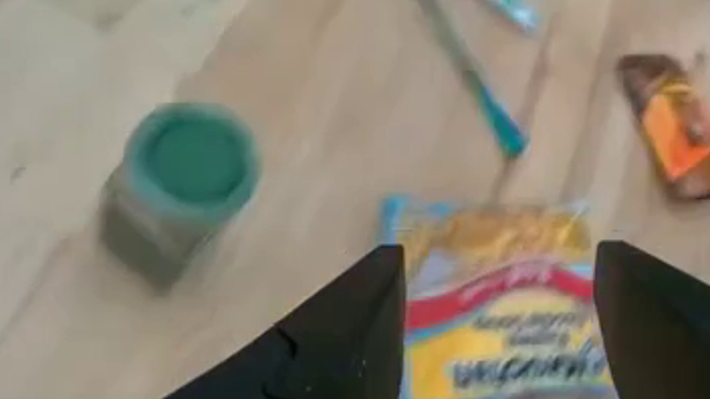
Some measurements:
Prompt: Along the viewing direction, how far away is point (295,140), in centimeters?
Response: 37.0 cm

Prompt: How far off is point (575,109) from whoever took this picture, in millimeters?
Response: 458 mm

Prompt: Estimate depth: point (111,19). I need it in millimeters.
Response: 353 mm

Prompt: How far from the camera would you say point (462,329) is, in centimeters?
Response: 33.3 cm

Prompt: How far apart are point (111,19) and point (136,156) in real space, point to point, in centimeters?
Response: 15.8 cm

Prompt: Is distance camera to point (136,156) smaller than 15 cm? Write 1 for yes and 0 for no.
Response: 0

